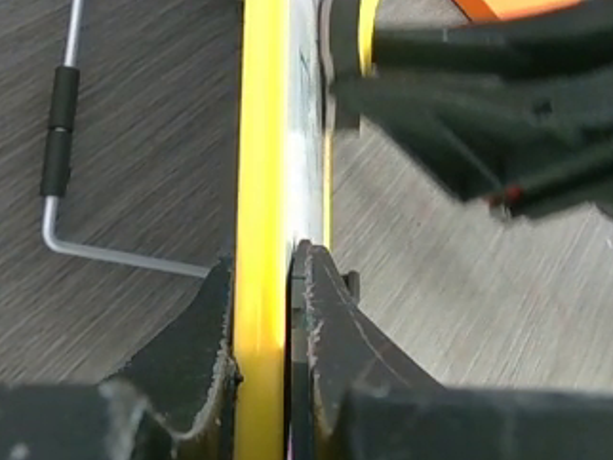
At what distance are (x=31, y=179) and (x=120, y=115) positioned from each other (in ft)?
0.176

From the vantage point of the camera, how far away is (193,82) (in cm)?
36.3

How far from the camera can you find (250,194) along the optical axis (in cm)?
10.3

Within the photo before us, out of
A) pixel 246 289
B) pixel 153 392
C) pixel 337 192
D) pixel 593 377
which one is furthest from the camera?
pixel 593 377

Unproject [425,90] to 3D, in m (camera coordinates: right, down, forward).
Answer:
(0.045, -0.054, 0.284)

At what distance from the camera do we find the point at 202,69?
0.368 m

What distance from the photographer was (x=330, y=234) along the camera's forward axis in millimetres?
411

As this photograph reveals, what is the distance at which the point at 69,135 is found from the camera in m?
0.310

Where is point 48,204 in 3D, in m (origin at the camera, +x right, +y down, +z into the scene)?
(-0.105, -0.011, 0.300)

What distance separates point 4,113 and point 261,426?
0.779ft

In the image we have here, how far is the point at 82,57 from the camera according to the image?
0.323 metres

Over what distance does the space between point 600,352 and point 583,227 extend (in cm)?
9.9

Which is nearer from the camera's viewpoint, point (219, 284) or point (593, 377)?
point (219, 284)

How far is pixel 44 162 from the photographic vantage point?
303mm

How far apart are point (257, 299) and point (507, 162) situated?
222 millimetres

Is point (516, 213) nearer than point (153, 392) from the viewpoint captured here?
No

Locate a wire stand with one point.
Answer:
(65,134)

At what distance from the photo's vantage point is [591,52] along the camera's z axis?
0.287 meters

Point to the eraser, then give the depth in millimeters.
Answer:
(347, 25), 273 millimeters
